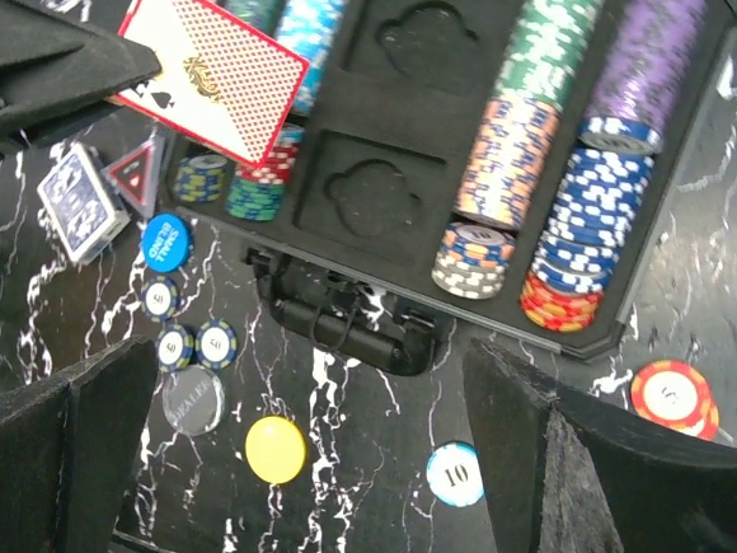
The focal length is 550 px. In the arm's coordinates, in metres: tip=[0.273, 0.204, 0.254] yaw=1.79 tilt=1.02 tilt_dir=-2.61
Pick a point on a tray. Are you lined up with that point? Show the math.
Tray: at (365, 216)
Where the gripper would land if lowered straight down: (481, 335)
Offset right in the picture ≈ -0.068 m
Offset up in the picture ≈ 0.081 m
Picture right, in the arm's axes = (cos(yaw), sin(yaw)) = (cos(1.79), sin(1.79)) = (-0.217, 0.976)
Picture up, in the arm's axes = (-sin(yaw), cos(yaw)) = (-0.976, -0.217)
Move = offset right × picture right + offset up × picture up = -0.068 × (-0.217, 0.976) + 0.081 × (-0.976, -0.217) = (-0.064, -0.084) m
New position = tip + move = (0.273, 0.204) + (-0.064, -0.084) = (0.209, 0.120) m
Distance to move = √((-0.064)² + (-0.084)²) = 0.106 m
Lined up (within 0.02 m)? 0.106 ≥ 0.02, so no
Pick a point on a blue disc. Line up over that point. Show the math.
Blue disc: at (165, 235)
Where the gripper would land if lowered straight down: (481, 335)
Offset right in the picture ≈ -0.262 m
Offset up in the picture ≈ 0.087 m
Picture right, in the arm's axes = (cos(yaw), sin(yaw)) = (cos(1.79), sin(1.79)) = (-0.217, 0.976)
Picture up, in the arm's axes = (-sin(yaw), cos(yaw)) = (-0.976, -0.217)
Move = offset right × picture right + offset up × picture up = -0.262 × (-0.217, 0.976) + 0.087 × (-0.976, -0.217) = (-0.028, -0.275) m
New position = tip + move = (0.273, 0.204) + (-0.028, -0.275) = (0.245, -0.071) m
Distance to move = √((-0.028)² + (-0.275)²) = 0.276 m
Already lined up (within 0.02 m)? 0.276 ≥ 0.02, so no
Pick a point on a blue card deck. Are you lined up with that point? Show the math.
Blue card deck: at (88, 215)
Where the gripper would land if lowered straight down: (481, 335)
Offset right in the picture ≈ -0.340 m
Offset up in the picture ≈ 0.110 m
Picture right, in the arm's axes = (cos(yaw), sin(yaw)) = (cos(1.79), sin(1.79)) = (-0.217, 0.976)
Picture up, in the arm's axes = (-sin(yaw), cos(yaw)) = (-0.976, -0.217)
Move = offset right × picture right + offset up × picture up = -0.340 × (-0.217, 0.976) + 0.110 × (-0.976, -0.217) = (-0.034, -0.356) m
New position = tip + move = (0.273, 0.204) + (-0.034, -0.356) = (0.239, -0.152) m
Distance to move = √((-0.034)² + (-0.356)²) = 0.358 m
Lined up (within 0.02 m)? 0.358 ≥ 0.02, so no
